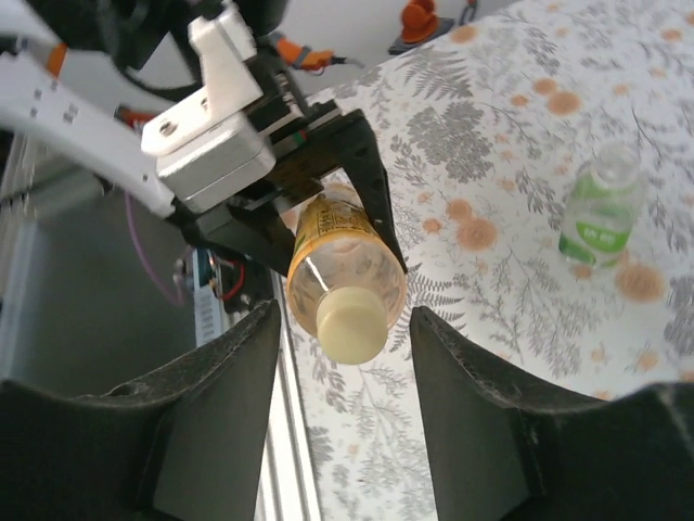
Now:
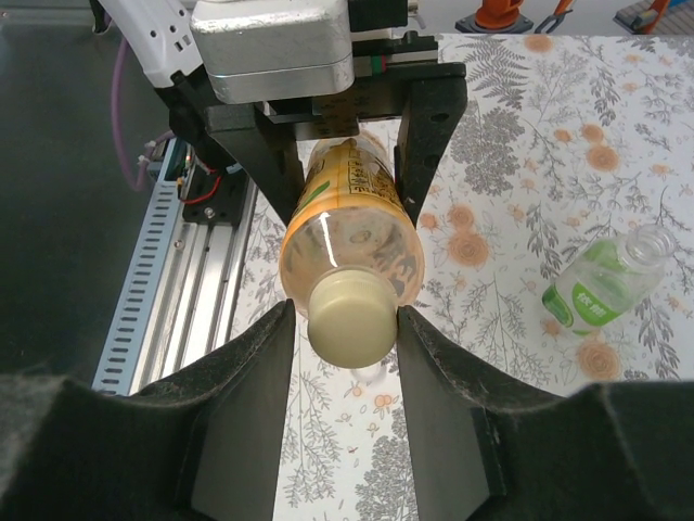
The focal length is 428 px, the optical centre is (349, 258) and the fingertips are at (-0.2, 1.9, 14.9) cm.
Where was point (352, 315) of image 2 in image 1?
[345, 321]
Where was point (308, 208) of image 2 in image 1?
[294, 260]
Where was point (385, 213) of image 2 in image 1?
[350, 239]
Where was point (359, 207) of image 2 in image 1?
[326, 243]
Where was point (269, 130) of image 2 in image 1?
[247, 217]
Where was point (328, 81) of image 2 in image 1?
[258, 169]
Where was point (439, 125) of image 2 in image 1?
[365, 158]
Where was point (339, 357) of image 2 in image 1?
[347, 356]
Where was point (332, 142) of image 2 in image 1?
[306, 203]
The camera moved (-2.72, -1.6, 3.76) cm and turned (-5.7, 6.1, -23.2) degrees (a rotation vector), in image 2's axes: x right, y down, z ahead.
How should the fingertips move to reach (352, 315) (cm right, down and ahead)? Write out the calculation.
Same point in image 1: (345, 321)
Lens distortion: small
Without the rotation = (345, 321) rotated by (5.7, -6.1, 23.2) degrees = (285, 264)
Shift in x = 285 - 352 = -67 px
Pixels from centre = 285 - 349 = -64 px
Depth = (focal length × move right - pixels from centre × move ahead) / shift = (428 × (-2.72) - (-64) × 3.76) / (-67) = (-1164.16 - (-240.64)) / (-67) = -923.52 / (-67) = 13.8 cm
Right of the camera = (x - centre x) × depth / focal length = (352 - 349) × 13.8 / 428 = 0.1 cm
Down from the camera = (y - centre y) × depth / focal length = (315 - 258) × 13.8 / 428 = 1.8 cm
From the fingertips = (right, down, depth) - fingertips = (0.1, 1.8, 13.8) - (-0.2, 1.9, 14.9) = (0.3, -0.1, -1.1) cm
Between the fingers? yes
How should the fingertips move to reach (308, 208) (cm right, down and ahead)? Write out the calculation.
Same point in image 1: (294, 260)
Lens distortion: small
Without the rotation = (294, 260) rotated by (5.7, -6.1, 23.2) degrees = (260, 186)
Shift in x = 260 - 308 = -48 px
Pixels from centre = 260 - 349 = -89 px
Depth = (focal length × move right - pixels from centre × move ahead) / shift = (428 × (-2.72) - (-89) × 3.76) / (-48) = (-1164.16 - (-334.64)) / (-48) = -829.52 / (-48) = 17.3 cm
Right of the camera = (x - centre x) × depth / focal length = (308 - 349) × 17.3 / 428 = -1.7 cm
Down from the camera = (y - centre y) × depth / focal length = (208 - 258) × 17.3 / 428 = -2.0 cm
From the fingertips = (right, down, depth) - fingertips = (-1.7, -2.0, 17.3) - (-0.2, 1.9, 14.9) = (-1.5, -3.9, 2.4) cm
Between the fingers? no
